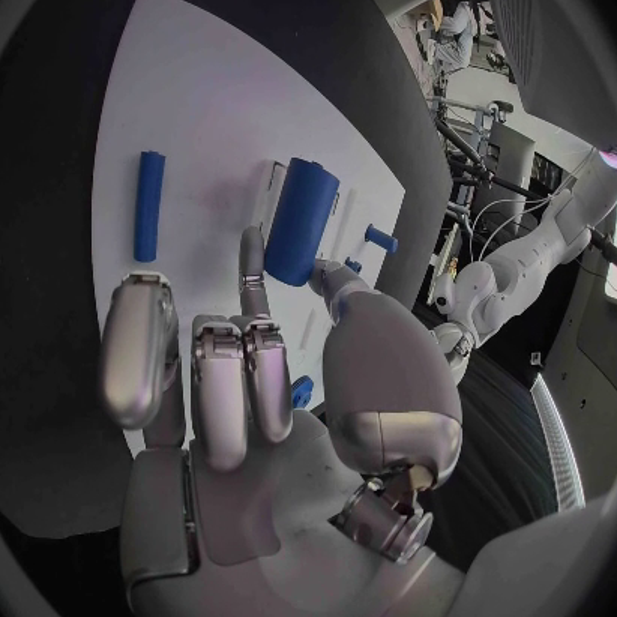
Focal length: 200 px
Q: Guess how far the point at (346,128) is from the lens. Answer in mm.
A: 170
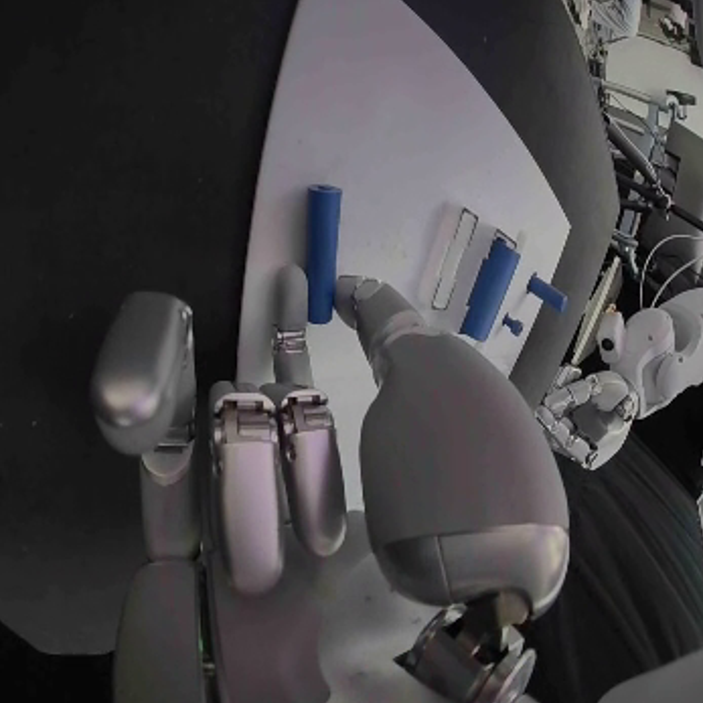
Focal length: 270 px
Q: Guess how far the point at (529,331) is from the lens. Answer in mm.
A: 337
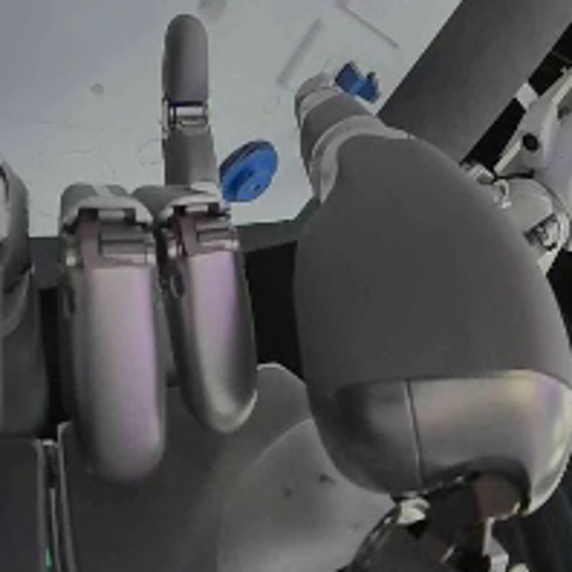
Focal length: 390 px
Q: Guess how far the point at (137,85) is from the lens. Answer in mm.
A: 199
